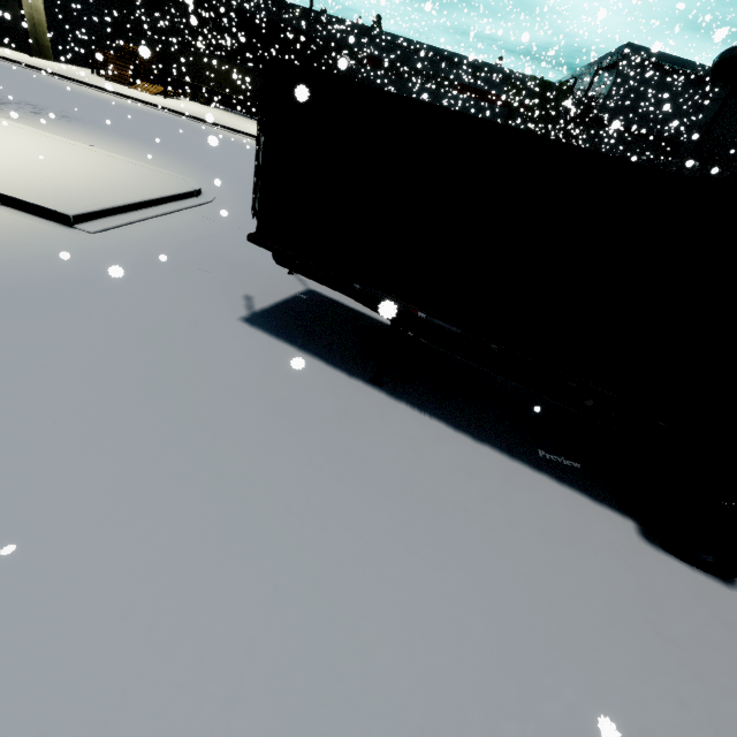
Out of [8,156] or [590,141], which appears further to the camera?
[590,141]

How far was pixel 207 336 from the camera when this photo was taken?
5.69 m

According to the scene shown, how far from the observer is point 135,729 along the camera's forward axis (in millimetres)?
2268

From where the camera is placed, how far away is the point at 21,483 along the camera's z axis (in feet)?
10.7

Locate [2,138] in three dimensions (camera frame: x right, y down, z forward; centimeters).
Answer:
(-1026, -644, 1034)

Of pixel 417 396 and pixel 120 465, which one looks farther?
pixel 417 396

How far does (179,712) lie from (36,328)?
4911 mm

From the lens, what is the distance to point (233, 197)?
1232cm

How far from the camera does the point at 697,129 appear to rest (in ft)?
56.9

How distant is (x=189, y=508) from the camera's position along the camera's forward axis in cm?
346

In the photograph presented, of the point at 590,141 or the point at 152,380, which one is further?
the point at 590,141

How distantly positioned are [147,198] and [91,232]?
2.28 metres

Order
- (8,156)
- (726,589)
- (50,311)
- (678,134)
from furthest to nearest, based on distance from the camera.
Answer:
1. (678,134)
2. (8,156)
3. (50,311)
4. (726,589)

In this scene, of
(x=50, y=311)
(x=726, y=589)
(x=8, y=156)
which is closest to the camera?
(x=726, y=589)

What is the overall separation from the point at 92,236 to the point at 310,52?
140 ft

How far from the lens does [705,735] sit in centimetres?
301

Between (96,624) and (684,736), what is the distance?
4624mm

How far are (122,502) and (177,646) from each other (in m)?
1.37

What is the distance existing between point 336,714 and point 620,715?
91.3 inches

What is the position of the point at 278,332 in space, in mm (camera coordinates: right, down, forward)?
(-1544, -619, 6293)

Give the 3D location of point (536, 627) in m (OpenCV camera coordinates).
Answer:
(1.54, 2.37, 3.38)

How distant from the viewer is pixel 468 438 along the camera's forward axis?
5.29 m

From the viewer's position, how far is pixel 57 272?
6.10 meters
